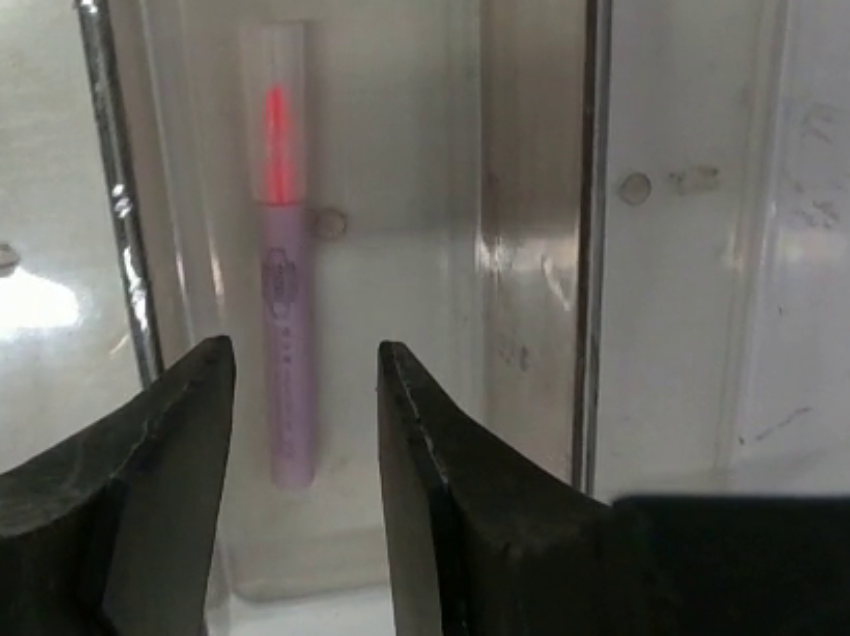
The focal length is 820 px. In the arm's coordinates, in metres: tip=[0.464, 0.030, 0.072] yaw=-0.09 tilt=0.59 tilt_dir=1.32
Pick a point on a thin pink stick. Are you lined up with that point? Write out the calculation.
Thin pink stick: at (291, 307)
Spot straight below the gripper: (290, 269)
Error right in the image ≈ 0.000 m
Error up in the image ≈ -0.011 m
Image right, in the arm's axes = (cos(yaw), sin(yaw)) = (cos(-0.09), sin(-0.09)) = (0.996, -0.090)
Image up, in the arm's axes = (-sin(yaw), cos(yaw)) = (0.090, 0.996)
Move = error right * image right + error up * image up = 0.000 * (0.996, -0.090) + (-0.011) * (0.090, 0.996) = (-0.001, -0.011) m
Goal = tip + move = (0.464, 0.030) + (-0.001, -0.011) = (0.463, 0.019) m
Distance to move = sqrt((-0.001)^2 + (-0.011)^2) = 0.011 m
Lined up (within 0.02 m)? 0.011 < 0.02, so yes
